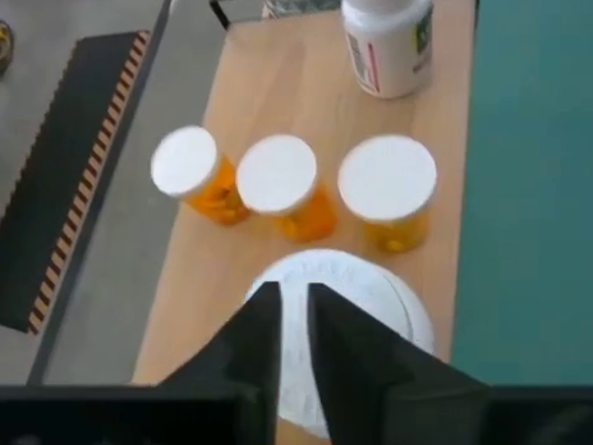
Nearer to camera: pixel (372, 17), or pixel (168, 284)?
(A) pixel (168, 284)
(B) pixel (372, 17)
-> B
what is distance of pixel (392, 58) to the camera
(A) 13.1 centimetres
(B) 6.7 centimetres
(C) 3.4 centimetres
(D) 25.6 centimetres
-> D
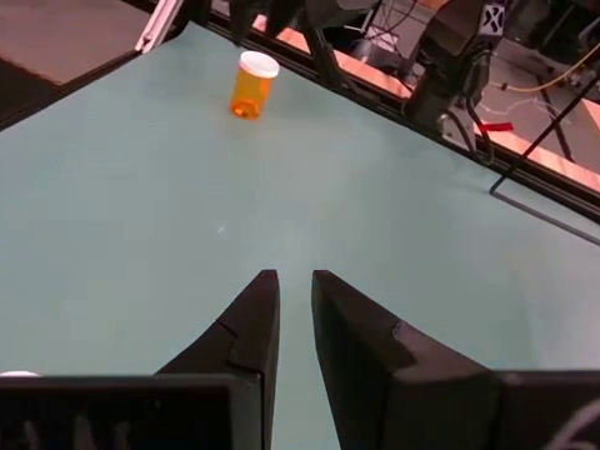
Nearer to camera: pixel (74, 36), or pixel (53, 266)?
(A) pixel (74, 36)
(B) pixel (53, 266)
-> B
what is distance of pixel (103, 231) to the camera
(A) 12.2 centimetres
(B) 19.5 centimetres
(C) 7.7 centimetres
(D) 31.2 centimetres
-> D
